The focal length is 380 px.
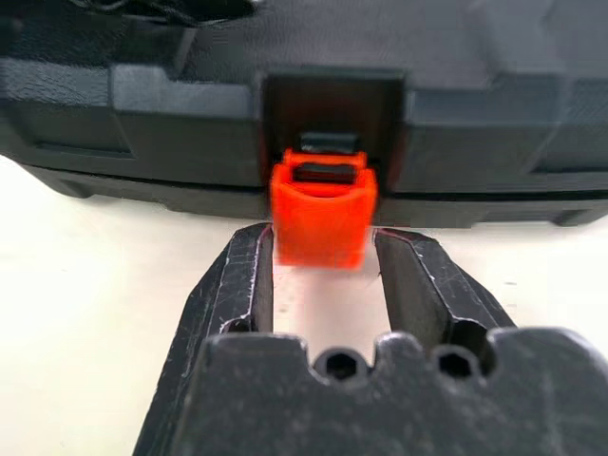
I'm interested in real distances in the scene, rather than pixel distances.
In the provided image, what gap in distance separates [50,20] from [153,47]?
3.2 centimetres

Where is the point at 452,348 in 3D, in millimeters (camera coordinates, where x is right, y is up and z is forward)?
(24, -20, 59)

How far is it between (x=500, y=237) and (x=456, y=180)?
0.163 ft

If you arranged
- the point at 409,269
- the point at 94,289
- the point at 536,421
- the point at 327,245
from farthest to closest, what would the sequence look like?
the point at 94,289, the point at 327,245, the point at 409,269, the point at 536,421

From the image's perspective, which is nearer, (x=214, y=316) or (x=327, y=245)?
(x=214, y=316)

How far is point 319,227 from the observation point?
0.102 m

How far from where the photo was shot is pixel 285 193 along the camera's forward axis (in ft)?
0.318

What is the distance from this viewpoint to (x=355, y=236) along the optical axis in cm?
10.4

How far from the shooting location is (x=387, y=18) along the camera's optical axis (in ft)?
0.321

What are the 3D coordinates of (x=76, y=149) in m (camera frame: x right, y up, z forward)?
(-0.064, 0.022, 0.107)

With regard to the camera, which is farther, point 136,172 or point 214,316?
point 136,172

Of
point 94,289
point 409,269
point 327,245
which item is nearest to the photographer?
point 409,269

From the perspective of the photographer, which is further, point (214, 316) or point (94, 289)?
point (94, 289)

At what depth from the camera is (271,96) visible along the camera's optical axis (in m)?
0.092

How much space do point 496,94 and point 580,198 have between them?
0.049 meters

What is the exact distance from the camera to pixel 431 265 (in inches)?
3.00

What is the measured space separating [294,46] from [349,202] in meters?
0.041

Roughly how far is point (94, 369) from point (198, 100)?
0.090 metres

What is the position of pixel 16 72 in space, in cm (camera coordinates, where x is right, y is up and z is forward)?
(-7.1, 3.8, 9.3)

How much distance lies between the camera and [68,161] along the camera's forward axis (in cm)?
11.0

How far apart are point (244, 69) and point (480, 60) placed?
5.7 cm

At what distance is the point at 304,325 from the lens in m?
0.121

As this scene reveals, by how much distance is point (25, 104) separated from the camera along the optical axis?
3.70 inches
